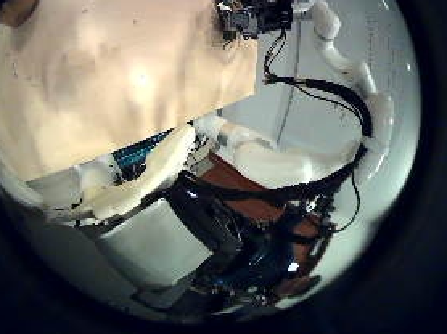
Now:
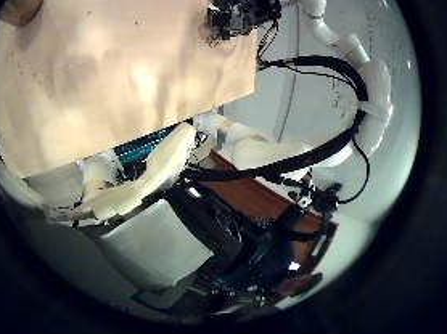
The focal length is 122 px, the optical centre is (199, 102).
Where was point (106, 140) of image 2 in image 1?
[105, 144]
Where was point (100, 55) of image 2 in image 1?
[98, 56]
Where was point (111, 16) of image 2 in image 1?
[109, 15]
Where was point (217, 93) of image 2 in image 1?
[218, 96]
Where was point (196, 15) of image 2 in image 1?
[198, 15]
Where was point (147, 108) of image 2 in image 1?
[145, 112]
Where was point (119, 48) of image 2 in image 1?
[118, 49]
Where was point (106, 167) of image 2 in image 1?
[105, 172]
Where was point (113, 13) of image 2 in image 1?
[111, 12]
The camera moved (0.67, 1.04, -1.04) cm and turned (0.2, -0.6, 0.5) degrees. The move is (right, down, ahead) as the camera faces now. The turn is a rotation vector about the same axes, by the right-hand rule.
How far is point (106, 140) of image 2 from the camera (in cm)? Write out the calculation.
Same point in image 1: (105, 144)
Lens distortion: too large to triangulate
Depth by eye ≈ 27.2 cm
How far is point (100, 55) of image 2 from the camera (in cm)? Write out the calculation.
Same point in image 1: (98, 56)
Lens distortion: too large to triangulate
Depth by eye ≈ 21.6 cm
